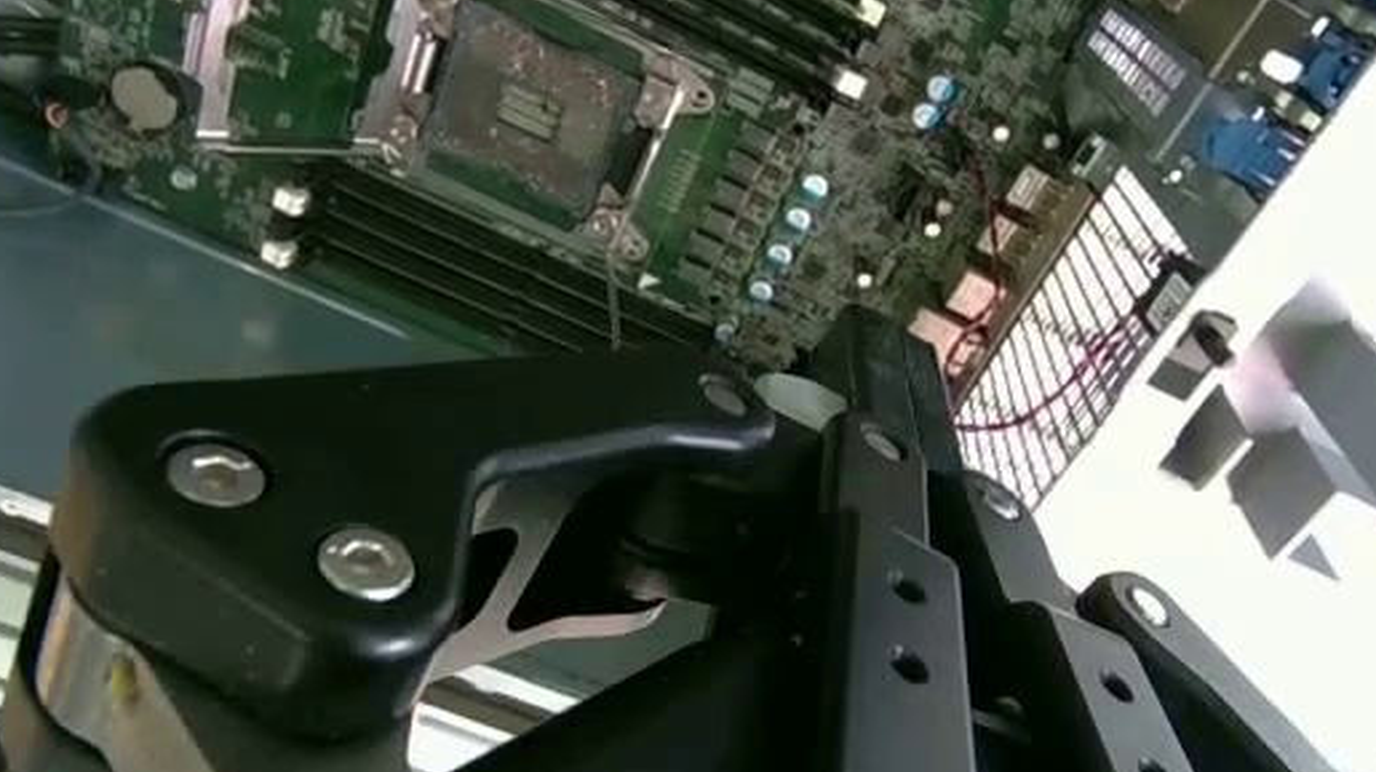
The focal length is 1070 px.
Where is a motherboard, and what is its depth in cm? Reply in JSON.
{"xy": [525, 76], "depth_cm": 33.1}
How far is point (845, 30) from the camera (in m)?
0.314
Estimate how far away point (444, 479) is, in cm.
8.4
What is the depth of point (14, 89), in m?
0.357
